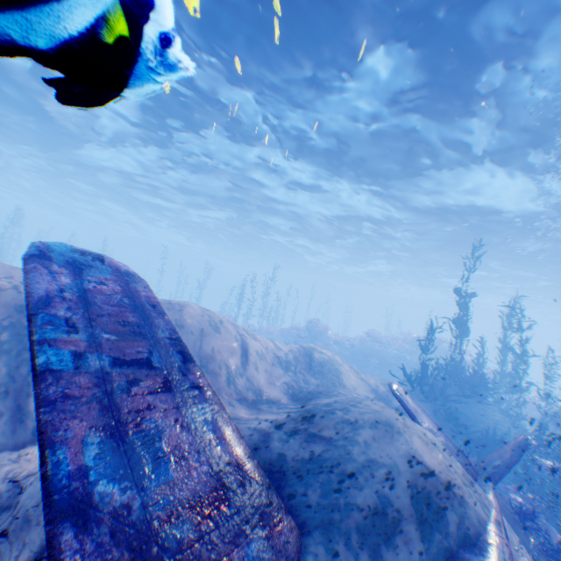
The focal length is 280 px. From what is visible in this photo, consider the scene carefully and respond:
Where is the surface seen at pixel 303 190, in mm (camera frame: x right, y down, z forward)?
(1727, -6682, 20859)

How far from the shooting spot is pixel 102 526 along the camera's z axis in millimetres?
2324

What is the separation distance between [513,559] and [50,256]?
27.3 feet

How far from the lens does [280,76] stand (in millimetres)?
11172

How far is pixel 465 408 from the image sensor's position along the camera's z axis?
35.8 ft

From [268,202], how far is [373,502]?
76.3 ft

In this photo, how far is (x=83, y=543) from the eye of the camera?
85.5 inches

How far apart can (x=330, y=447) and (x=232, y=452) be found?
6.06 feet

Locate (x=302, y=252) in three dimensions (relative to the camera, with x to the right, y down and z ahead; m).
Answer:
(3.26, -4.16, 40.97)

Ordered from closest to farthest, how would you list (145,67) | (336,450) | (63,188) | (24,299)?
1. (145,67)
2. (336,450)
3. (24,299)
4. (63,188)

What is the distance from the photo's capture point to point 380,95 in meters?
11.0

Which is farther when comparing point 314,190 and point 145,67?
point 314,190

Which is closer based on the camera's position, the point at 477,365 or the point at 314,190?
the point at 477,365

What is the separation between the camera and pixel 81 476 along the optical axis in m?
2.45

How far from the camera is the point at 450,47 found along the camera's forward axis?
8688mm

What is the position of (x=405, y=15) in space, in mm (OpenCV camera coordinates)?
(3601, -7644, 8086)

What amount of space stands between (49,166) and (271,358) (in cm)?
3311

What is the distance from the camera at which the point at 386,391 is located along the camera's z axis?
10070 millimetres

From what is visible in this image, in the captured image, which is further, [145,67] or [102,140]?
[102,140]

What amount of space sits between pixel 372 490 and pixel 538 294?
4363cm

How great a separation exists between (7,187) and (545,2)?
59.5 meters

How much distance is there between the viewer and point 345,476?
429 cm

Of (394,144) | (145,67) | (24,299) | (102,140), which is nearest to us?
(145,67)
